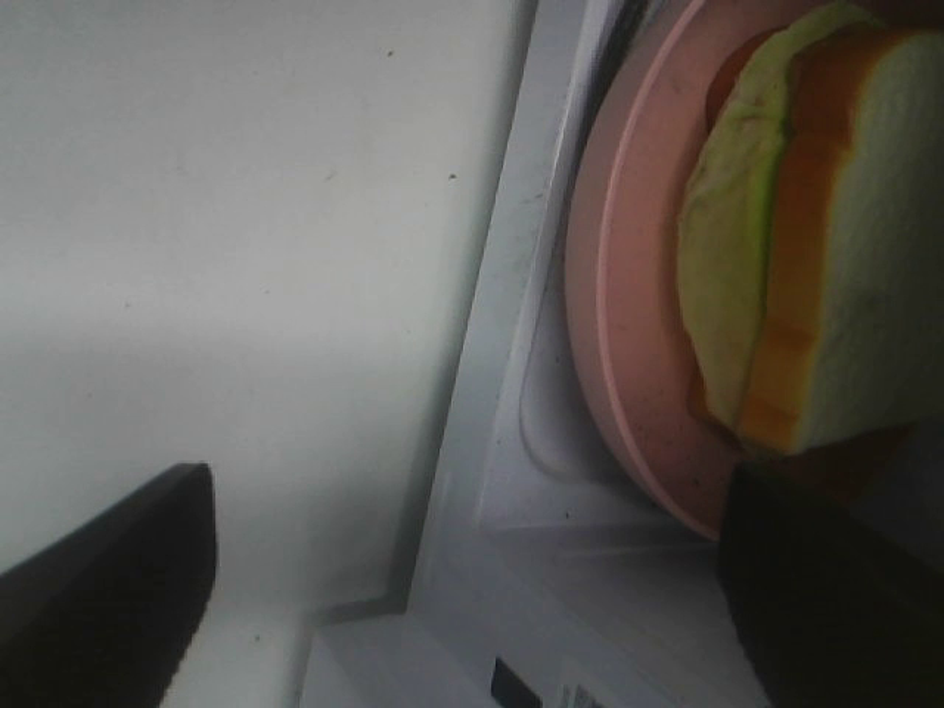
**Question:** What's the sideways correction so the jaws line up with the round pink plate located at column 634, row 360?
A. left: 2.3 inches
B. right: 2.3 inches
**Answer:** B

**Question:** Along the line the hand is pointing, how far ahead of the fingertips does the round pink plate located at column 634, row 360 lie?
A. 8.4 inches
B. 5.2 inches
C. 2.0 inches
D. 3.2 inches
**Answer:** B

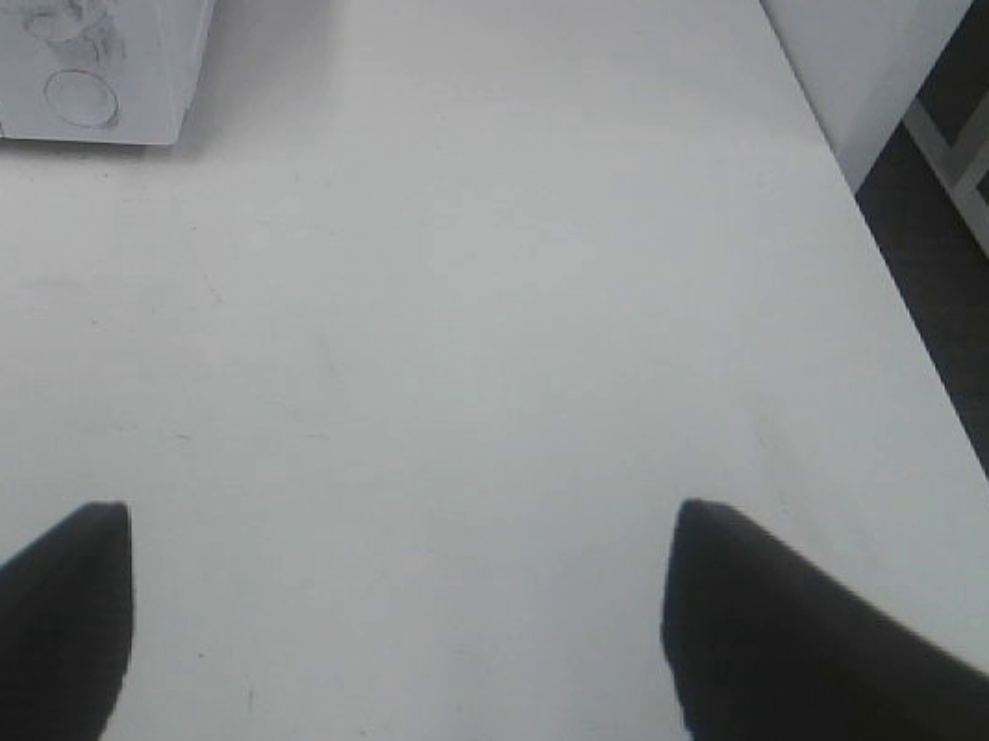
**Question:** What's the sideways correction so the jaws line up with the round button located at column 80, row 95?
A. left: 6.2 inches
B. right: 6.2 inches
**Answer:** A

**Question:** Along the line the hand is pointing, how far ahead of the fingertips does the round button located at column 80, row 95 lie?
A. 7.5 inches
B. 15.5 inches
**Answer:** B

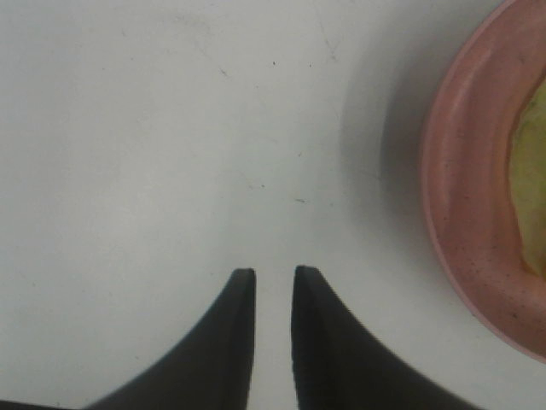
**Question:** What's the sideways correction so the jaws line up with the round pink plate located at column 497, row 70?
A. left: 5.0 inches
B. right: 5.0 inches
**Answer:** B

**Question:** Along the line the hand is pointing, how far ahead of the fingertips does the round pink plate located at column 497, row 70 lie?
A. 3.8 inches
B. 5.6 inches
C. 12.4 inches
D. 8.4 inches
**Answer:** B

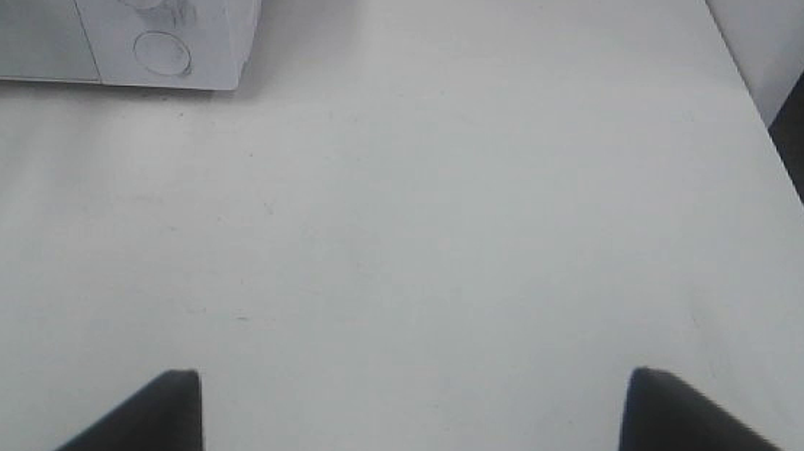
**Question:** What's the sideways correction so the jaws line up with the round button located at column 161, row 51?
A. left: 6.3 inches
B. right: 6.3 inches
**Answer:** A

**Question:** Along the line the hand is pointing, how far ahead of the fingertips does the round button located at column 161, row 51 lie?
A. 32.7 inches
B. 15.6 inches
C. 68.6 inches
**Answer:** B

